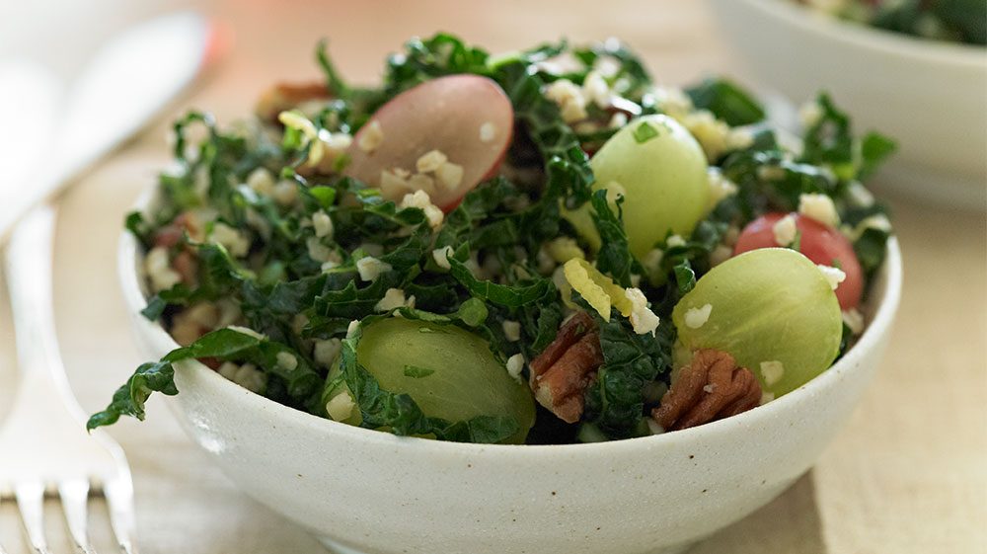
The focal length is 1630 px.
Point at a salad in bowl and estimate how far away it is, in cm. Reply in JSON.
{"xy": [509, 247], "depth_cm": 23.8}
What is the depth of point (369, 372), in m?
0.216
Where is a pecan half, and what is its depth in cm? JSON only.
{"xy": [568, 367], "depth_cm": 21.7}
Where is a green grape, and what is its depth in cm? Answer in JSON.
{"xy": [443, 373], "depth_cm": 21.6}
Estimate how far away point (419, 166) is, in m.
0.237
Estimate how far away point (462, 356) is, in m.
0.219
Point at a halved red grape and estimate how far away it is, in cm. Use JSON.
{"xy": [439, 128], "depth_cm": 24.1}
